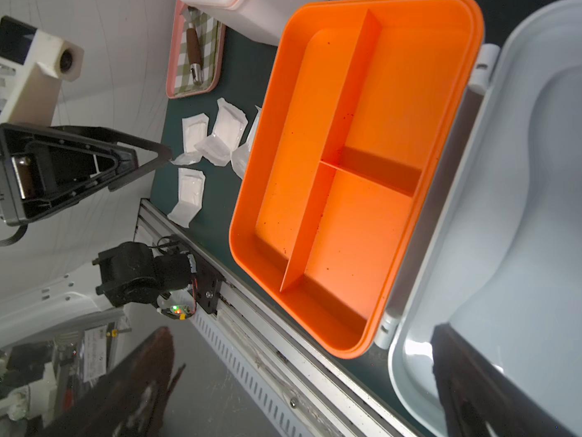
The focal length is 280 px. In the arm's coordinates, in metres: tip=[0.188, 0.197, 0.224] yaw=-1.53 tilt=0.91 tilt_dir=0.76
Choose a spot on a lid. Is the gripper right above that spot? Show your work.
Lid: at (553, 276)
Going straight down, the gripper lands at: (403, 299)
Offset right in the picture ≈ 0.071 m
Offset up in the picture ≈ 0.016 m
Picture right, in the arm's axes = (cos(yaw), sin(yaw)) = (cos(-1.53), sin(-1.53)) = (0.041, -0.999)
Picture up, in the arm's axes = (-sin(yaw), cos(yaw)) = (0.999, 0.041)
Move = offset right * picture right + offset up * picture up = 0.071 * (0.041, -0.999) + 0.016 * (0.999, 0.041) = (0.019, -0.070) m
Goal = tip + move = (0.188, 0.197) + (0.019, -0.070) = (0.207, 0.127) m
Distance to move = sqrt(0.019^2 + (-0.070)^2) = 0.073 m
Lined up (within 0.02 m)? 0.073 >= 0.02, so no
